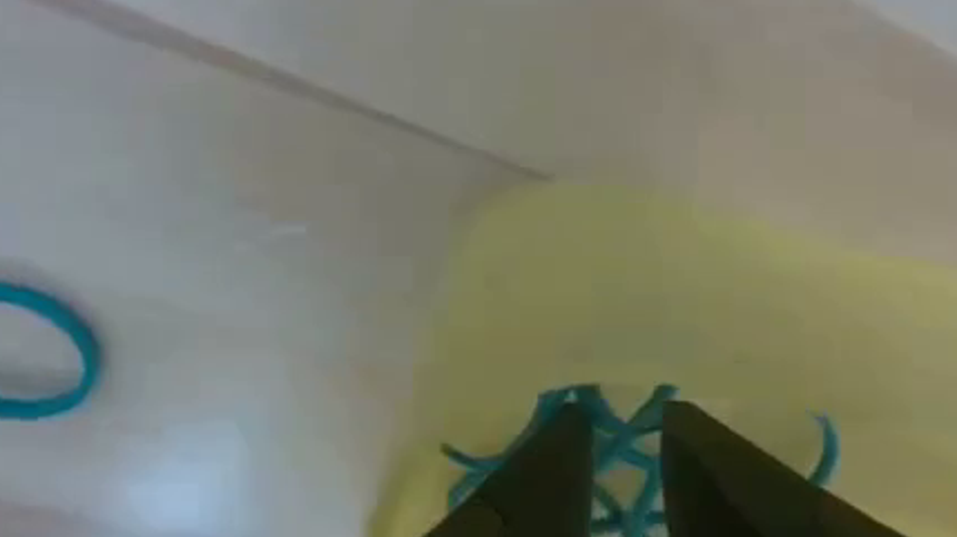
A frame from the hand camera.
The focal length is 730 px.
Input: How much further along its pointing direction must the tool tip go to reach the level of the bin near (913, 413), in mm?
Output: 41 mm
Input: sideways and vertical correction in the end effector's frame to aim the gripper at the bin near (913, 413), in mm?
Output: 66 mm right; 20 mm down
